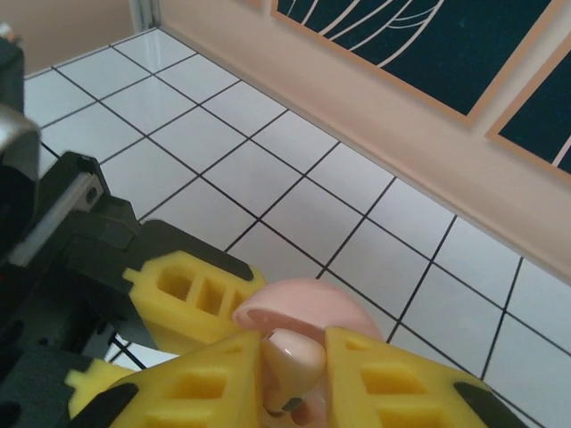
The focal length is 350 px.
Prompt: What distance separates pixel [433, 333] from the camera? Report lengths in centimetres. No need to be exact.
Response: That's 39 centimetres.

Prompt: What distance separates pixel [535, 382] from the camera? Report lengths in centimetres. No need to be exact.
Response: That's 37 centimetres.

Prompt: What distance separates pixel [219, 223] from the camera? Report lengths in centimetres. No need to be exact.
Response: That's 42 centimetres.

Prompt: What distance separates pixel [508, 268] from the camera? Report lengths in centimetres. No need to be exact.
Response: That's 46 centimetres.

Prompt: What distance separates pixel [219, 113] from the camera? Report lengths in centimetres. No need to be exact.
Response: That's 53 centimetres.

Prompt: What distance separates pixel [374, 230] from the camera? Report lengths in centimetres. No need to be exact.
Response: That's 45 centimetres.

